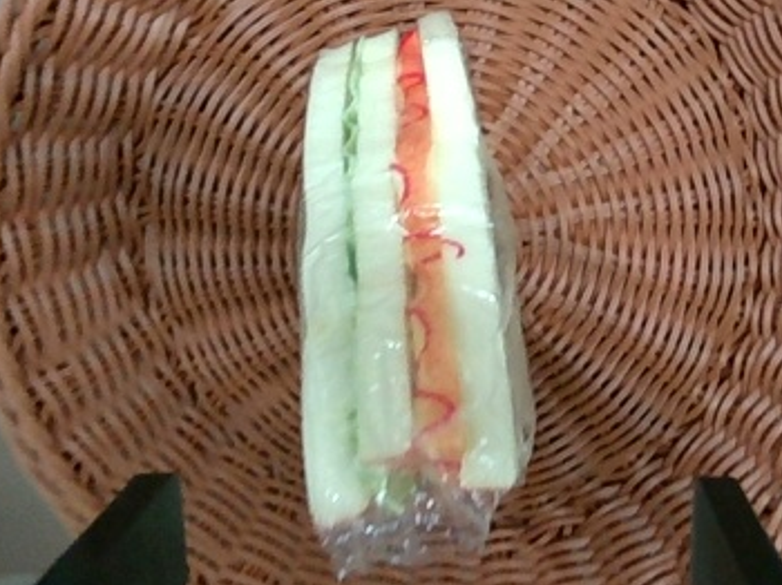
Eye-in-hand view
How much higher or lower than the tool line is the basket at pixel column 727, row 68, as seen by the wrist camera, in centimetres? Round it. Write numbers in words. up: eight centimetres
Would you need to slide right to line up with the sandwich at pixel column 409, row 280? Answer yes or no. no
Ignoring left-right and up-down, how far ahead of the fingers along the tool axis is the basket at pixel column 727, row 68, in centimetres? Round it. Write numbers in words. fourteen centimetres
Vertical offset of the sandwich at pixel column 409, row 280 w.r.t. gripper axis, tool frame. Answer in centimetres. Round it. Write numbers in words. up: three centimetres
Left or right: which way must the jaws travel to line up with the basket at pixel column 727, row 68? right
